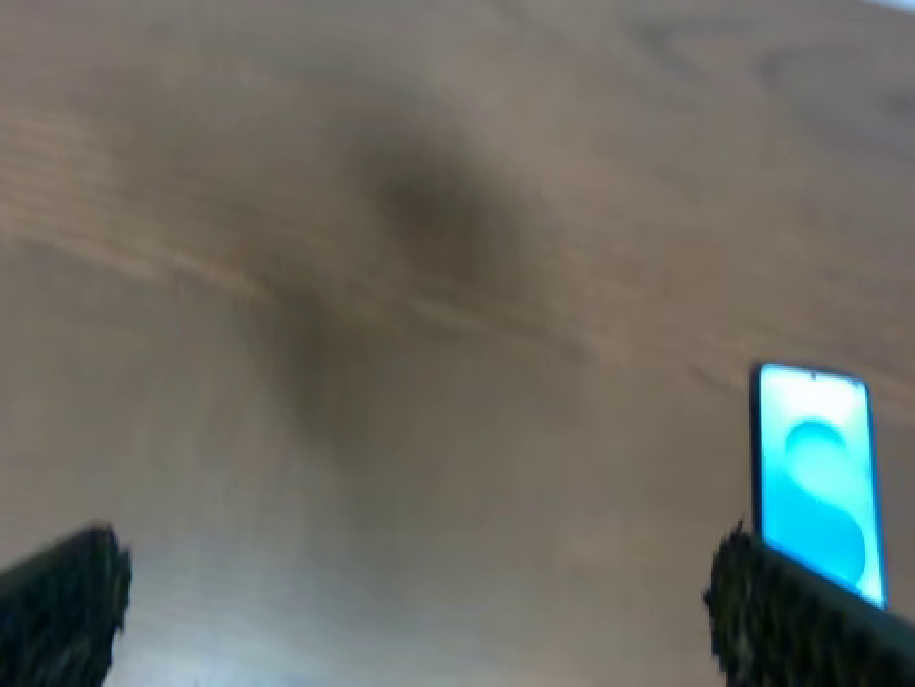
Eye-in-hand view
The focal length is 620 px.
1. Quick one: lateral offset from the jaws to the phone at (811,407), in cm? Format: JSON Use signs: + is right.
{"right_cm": 23.2}
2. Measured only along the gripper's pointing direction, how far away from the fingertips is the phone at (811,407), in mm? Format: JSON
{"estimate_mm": 244}
